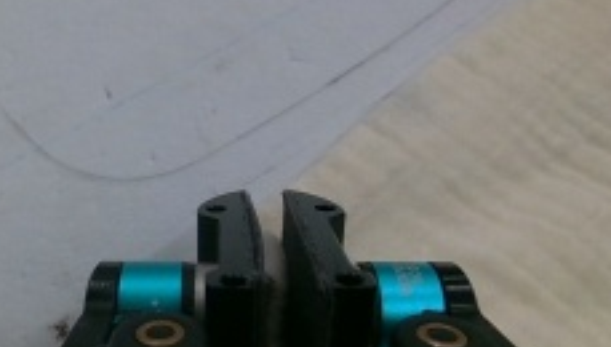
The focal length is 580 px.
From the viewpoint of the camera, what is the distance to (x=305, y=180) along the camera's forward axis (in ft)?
0.407

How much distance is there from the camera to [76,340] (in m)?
0.072

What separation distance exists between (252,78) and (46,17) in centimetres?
5.7

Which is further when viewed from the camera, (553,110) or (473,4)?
(473,4)

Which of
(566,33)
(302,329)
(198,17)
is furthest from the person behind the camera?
(566,33)

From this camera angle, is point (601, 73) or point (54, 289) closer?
point (54, 289)

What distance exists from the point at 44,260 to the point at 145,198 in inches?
0.99

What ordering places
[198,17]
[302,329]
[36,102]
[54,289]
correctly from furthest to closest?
[198,17]
[36,102]
[54,289]
[302,329]

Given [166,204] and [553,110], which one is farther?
[553,110]

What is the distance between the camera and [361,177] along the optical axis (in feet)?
0.398

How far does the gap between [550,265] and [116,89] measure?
4.20 inches

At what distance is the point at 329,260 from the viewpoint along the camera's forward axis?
0.270 ft

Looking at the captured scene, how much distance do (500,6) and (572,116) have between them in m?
0.043

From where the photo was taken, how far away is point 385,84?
158mm

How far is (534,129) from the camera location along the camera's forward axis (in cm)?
15.7

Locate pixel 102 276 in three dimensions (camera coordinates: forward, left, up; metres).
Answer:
(0.080, 0.029, -0.015)

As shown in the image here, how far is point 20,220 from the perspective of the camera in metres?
0.113

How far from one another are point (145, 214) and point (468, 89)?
91 mm

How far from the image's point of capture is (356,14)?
172 millimetres

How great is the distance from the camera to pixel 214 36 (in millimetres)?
156

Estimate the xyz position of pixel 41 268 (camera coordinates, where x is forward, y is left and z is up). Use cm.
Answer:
(10.8, 5.3, -1.9)

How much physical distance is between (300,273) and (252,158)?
5.2cm

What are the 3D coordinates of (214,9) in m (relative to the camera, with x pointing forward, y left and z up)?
(0.162, 0.026, 0.045)
